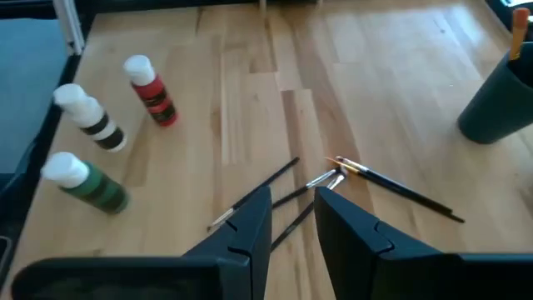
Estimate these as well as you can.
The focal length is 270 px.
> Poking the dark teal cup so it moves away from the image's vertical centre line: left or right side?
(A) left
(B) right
A
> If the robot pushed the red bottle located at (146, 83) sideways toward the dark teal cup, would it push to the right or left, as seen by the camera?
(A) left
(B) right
B
